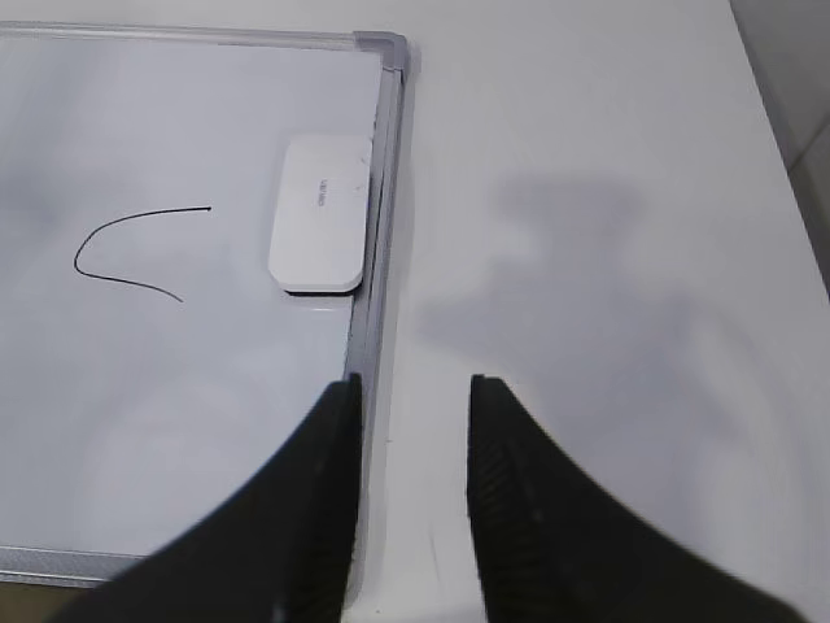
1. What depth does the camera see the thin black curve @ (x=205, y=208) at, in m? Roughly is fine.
roughly 0.46 m
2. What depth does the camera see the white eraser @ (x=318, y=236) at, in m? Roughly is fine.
roughly 0.41 m
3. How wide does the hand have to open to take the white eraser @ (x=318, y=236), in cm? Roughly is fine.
roughly 6 cm
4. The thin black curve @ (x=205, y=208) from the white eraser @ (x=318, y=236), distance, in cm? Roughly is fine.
roughly 11 cm
